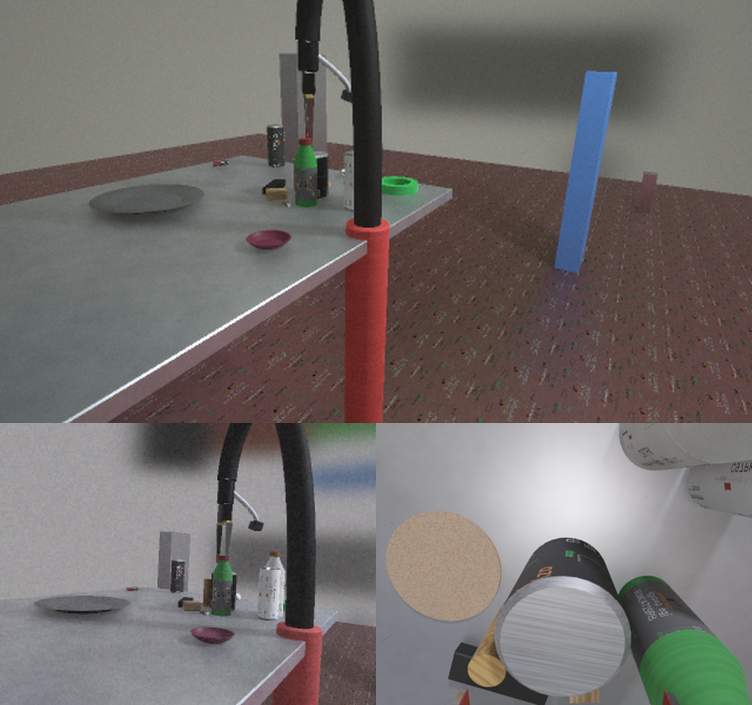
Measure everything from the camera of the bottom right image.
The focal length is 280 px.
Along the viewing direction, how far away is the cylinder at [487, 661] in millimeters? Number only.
179
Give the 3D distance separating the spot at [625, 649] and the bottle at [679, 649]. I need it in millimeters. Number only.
27
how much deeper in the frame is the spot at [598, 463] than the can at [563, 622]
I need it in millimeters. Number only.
81
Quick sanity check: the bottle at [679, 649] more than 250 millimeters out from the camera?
no
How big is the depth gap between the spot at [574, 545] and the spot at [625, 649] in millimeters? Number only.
64
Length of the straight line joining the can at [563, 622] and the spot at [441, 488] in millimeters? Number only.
165
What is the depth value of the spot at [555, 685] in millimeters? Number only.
154
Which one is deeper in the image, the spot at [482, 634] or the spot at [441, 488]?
spot at [482, 634]
